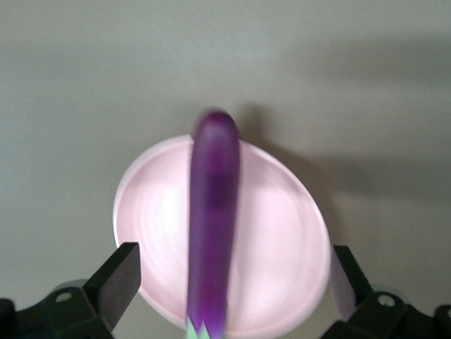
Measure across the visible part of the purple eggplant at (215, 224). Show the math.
Real size: about 3.4 cm
Opposite edges: (189, 223), (234, 225)
Size in pixels = sqrt((234 - 189)^2 + (225 - 223)^2) = 45 px
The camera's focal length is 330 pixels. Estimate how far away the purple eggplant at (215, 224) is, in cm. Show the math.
Depth = focal length * real size / size in pixels = 330 * 3.4 / 45 = 24.9 cm
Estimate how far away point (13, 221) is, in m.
0.367
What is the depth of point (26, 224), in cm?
36.4
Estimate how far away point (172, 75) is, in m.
0.285
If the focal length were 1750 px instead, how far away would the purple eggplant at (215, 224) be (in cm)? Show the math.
Depth = focal length * real size / size in pixels = 1750 * 3.4 / 45 = 132.2 cm
